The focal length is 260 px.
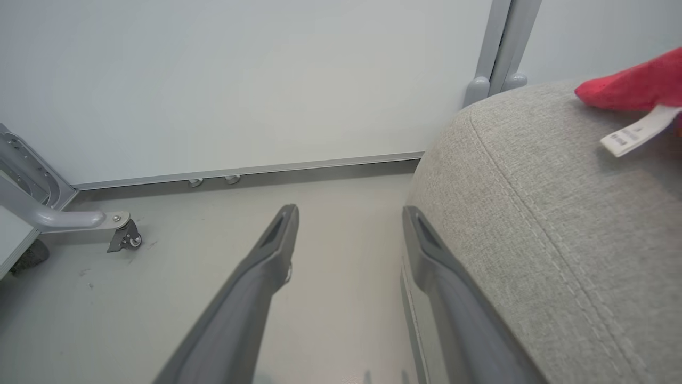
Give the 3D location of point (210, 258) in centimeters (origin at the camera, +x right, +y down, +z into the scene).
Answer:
(-26.4, 13.7, 53.3)

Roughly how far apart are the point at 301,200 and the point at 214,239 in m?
0.20

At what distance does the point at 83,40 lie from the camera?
0.40m

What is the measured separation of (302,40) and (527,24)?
35.9cm

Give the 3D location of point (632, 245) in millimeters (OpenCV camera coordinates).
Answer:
(131, 24, 111)

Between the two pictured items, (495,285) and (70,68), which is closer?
(495,285)

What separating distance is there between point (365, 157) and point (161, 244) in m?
0.49

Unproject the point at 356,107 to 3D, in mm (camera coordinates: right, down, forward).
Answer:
(32, -160, 499)

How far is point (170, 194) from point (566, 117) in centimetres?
78.8

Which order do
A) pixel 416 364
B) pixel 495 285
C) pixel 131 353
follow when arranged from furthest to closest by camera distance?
pixel 131 353 → pixel 416 364 → pixel 495 285

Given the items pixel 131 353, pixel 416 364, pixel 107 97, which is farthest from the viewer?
pixel 107 97

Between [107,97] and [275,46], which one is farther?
[107,97]

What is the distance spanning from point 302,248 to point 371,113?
30.0 cm

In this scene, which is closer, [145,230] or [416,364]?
[416,364]

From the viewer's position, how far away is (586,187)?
0.14 meters

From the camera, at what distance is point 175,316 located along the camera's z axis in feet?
1.50

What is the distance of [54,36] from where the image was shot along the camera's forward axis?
1.285 ft

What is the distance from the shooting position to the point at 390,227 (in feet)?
1.76

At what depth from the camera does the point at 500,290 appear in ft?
0.47

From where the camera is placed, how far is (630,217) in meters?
0.12

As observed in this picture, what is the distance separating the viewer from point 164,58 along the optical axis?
0.43 metres

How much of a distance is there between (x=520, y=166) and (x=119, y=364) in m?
0.61

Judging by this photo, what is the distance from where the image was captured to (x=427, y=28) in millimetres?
407
